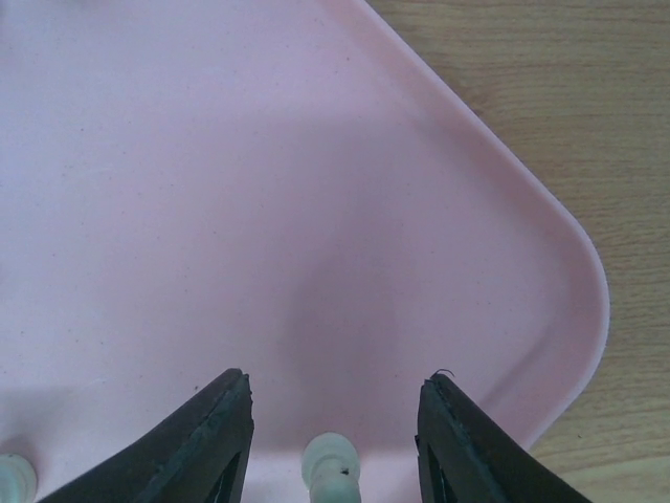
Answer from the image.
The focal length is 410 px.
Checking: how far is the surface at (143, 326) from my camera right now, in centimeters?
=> 11.4 centimetres
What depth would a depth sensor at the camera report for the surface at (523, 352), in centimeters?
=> 11.8 centimetres
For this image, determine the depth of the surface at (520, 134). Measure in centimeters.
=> 12.9 centimetres
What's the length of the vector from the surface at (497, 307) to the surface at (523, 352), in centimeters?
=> 1.5 centimetres
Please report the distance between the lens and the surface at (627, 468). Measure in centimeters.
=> 11.8 centimetres
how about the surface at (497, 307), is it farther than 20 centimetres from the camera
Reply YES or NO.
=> NO
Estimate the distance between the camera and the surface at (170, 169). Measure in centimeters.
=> 12.0 centimetres
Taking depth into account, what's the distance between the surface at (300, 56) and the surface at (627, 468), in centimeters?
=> 15.6 centimetres
